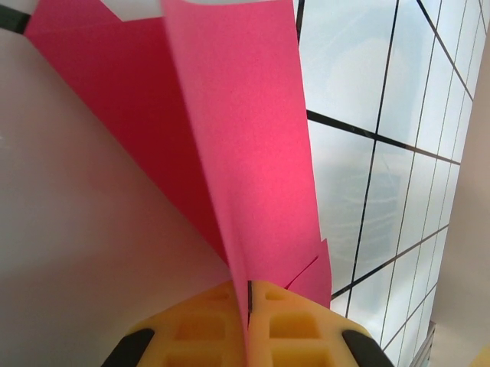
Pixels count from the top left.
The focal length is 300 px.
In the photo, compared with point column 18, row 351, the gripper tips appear higher.
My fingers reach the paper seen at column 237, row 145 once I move 4 millimeters left, 39 millimeters up and 27 millimeters forward.
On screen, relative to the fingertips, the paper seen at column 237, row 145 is higher.
